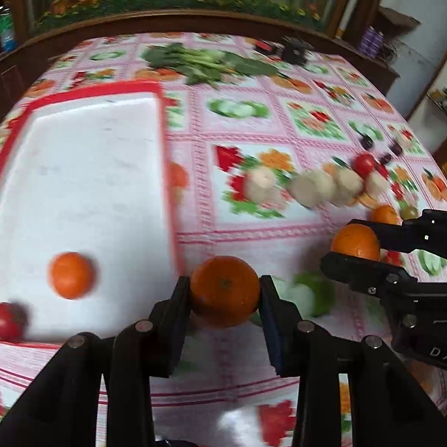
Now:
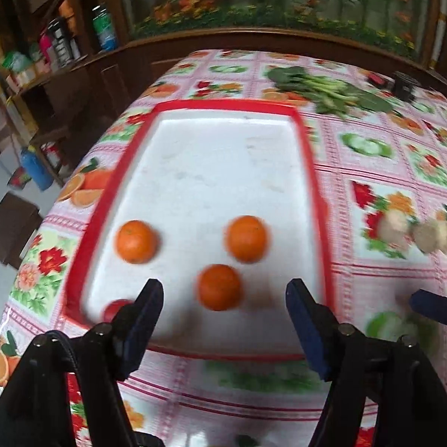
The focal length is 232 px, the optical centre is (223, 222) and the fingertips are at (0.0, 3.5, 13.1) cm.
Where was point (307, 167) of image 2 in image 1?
[161, 139]
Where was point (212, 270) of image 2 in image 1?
[59, 259]
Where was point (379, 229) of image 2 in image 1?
[247, 190]
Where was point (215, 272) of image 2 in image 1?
[61, 259]
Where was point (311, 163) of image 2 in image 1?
[166, 134]
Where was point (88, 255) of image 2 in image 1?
out of view
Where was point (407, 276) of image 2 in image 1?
[287, 235]
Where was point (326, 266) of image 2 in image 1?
[174, 238]
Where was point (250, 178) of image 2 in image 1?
[106, 160]
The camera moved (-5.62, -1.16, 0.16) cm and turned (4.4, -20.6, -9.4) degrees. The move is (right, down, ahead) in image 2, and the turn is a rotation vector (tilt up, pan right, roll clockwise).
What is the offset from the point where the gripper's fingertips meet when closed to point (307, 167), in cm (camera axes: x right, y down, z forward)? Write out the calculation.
Match in image 1: (161, 139)
Lens distortion: too large to triangulate
Depth by eye ≈ 22.7 cm
Right of the camera ≈ 8.8 cm
Down from the camera ≈ -5.7 cm
Offset = (right, down, depth) − fingertips = (8.8, -5.7, 22.7) − (0.0, 3.5, 13.1) = (8.8, -9.2, 9.6) cm
Would closing now pinch that exact spot? no
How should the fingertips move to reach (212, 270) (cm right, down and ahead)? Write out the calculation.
Match in image 1: (59, 259)
Lens distortion: too large to triangulate
Depth by eye ≈ 15.6 cm
Right of the camera = (x − centre x) × depth / focal length = (212 − 223) × 15.6 / 232 = -0.7 cm
Down from the camera = (y − centre y) × depth / focal length = (270 − 222) × 15.6 / 232 = 3.2 cm
Offset = (right, down, depth) − fingertips = (-0.7, 3.2, 15.6) − (0.0, 3.5, 13.1) = (-0.7, -0.3, 2.5) cm
Would closing now pinch that exact spot? no
